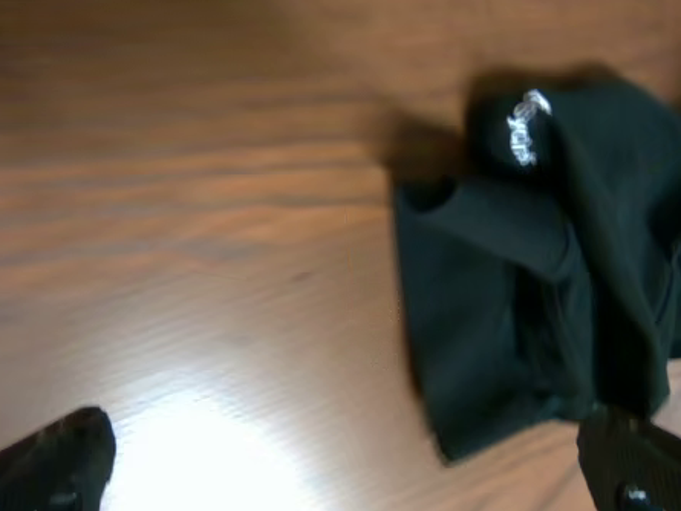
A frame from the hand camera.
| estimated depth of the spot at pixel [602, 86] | 10.7 in. |
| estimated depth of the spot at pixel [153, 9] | 7.6 in. |
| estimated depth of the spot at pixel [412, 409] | 10.3 in. |
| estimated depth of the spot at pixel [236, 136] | 8.3 in. |
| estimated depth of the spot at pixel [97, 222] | 7.6 in. |
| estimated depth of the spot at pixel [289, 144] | 8.7 in. |
